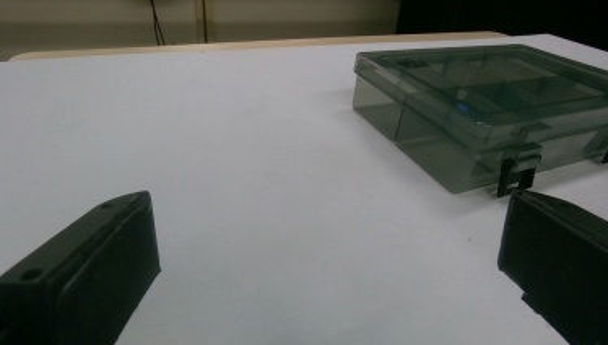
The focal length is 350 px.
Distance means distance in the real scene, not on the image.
dist the spot at <189, 31> to the spot at <233, 290>: 147.5 cm.
the spot at <140, 155> distance from lens: 22.1 cm.
deeper object, the spot at <556, 67> vs the spot at <233, 290>: The spot at <556, 67>.
